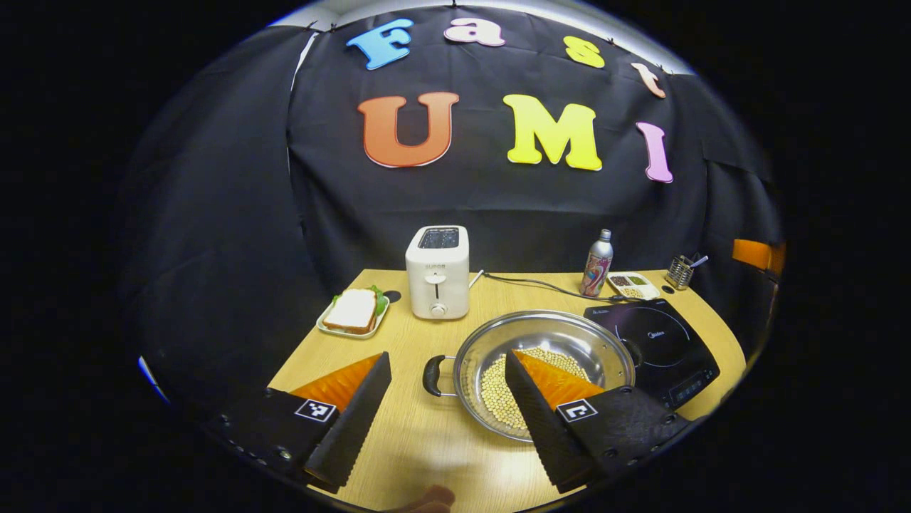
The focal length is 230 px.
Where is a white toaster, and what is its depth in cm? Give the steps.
Position in the image: (438, 248)
Edge pixels: (407, 272), (468, 272)
Apparent size = 468 − 407 = 61 px
True size ≈ 11.1 cm
Distance from the camera = focal length × true size / apparent size = 230 × 11.1 / 61 = 41.9 cm
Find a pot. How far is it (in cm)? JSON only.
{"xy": [558, 332], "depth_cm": 34.1}
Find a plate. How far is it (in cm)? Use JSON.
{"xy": [333, 332], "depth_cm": 37.8}
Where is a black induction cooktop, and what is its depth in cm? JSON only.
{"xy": [643, 315], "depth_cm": 36.5}
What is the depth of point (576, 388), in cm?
8.6
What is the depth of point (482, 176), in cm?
66.9
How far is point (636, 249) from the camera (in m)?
0.74
